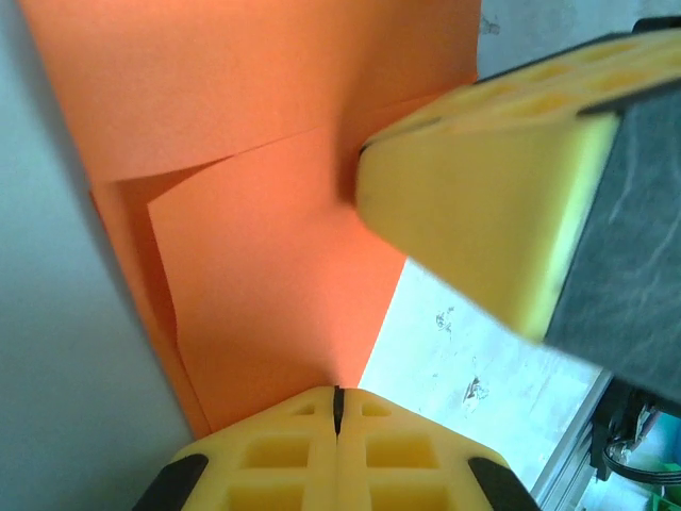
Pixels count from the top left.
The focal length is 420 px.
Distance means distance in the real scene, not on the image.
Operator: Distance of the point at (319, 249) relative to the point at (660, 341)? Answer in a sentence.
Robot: The distance of the point at (660, 341) from the point at (319, 249) is about 5.9 centimetres.
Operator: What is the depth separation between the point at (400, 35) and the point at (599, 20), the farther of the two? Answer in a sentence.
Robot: The distance from the camera to the point at (599, 20) exceeds that to the point at (400, 35) by 6.7 centimetres.
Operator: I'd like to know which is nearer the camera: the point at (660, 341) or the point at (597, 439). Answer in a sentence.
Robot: The point at (660, 341) and the point at (597, 439) differ in depth, and the closer of them is the point at (660, 341).
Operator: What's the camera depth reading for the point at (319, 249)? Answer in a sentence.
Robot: Looking through the camera, the point at (319, 249) is about 8.4 centimetres away.
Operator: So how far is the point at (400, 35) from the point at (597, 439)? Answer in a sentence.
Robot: The 3D distance between the point at (400, 35) and the point at (597, 439) comes to 30.3 centimetres.
